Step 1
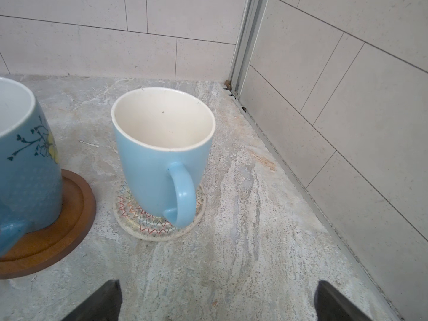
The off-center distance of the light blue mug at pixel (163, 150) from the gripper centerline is 3.3 cm left.
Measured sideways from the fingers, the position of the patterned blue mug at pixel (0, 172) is 12.9 cm left.
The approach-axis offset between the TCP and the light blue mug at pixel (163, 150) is 7.1 cm.
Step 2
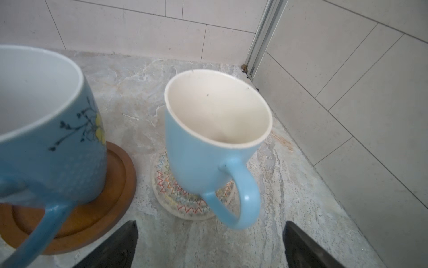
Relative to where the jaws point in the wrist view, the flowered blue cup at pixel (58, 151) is 4.8 cm up.
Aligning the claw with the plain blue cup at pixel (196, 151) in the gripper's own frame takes 0.5 cm left and 3.9 cm up.
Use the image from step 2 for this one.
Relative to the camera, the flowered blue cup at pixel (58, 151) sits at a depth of 8.2 cm.
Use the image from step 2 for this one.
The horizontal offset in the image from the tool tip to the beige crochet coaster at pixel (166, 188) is 4.4 cm left.
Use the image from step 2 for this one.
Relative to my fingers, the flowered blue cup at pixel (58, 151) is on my left.
